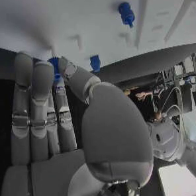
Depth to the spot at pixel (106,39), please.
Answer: It's 13.3cm away.
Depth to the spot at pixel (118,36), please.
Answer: It's 12.9cm away.
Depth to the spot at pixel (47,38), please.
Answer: It's 9.2cm away.
